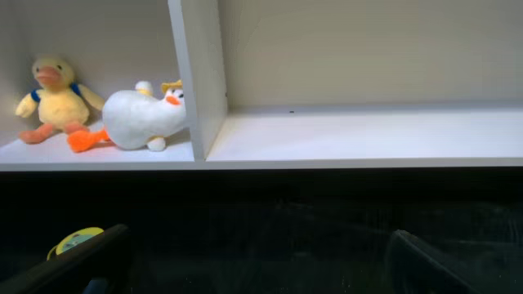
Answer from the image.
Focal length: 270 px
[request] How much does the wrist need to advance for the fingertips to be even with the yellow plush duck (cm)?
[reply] 30.5
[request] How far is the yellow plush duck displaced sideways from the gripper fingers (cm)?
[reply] 30.7 left
